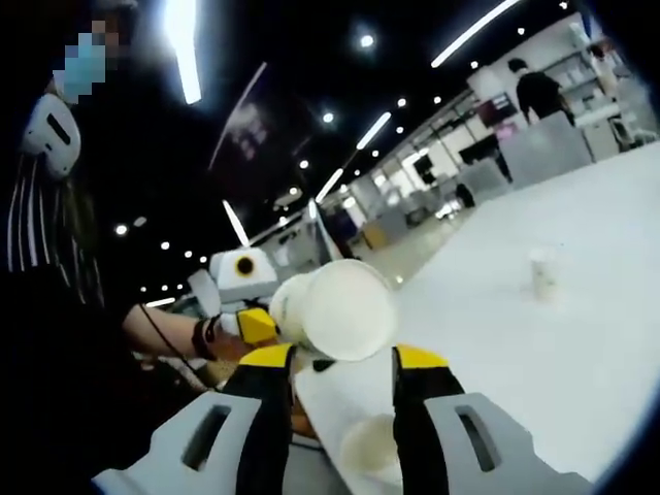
Q1. Estimate how far from the lens the spot at pixel <447, 385> is. Answer in metres. Answer in a sentence.
A1. From where the picture was taken, the spot at pixel <447, 385> is about 0.07 m away.

Q2. How much extra depth does the spot at pixel <287, 221> have over the spot at pixel <426, 356>? Answer in metres. Answer in a sentence.
A2. Along the optical axis, the spot at pixel <287, 221> is offset behind the spot at pixel <426, 356> by 5.54 m.

Q3. For this image, determine the depth of the spot at pixel <342, 293>. Answer in metres. Answer in a sentence.
A3. The spot at pixel <342, 293> appears at a camera distance of 0.12 m.

Q4. Report the depth difference of the spot at pixel <354, 189> with respect to the spot at pixel <470, 155>. Answer in metres. Answer in a sentence.
A4. The distance from the camera to the spot at pixel <354, 189> exceeds that to the spot at pixel <470, 155> by 1.45 m.

Q5. Less than 7 m from the camera: is that where the spot at pixel <372, 129> is? Yes or no?
A5. yes

Q6. Between the spot at pixel <287, 221> and the spot at pixel <372, 129>, how far is it? Answer in metres. Answer in a sentence.
A6. The distance of the spot at pixel <372, 129> from the spot at pixel <287, 221> is about 3.15 m.

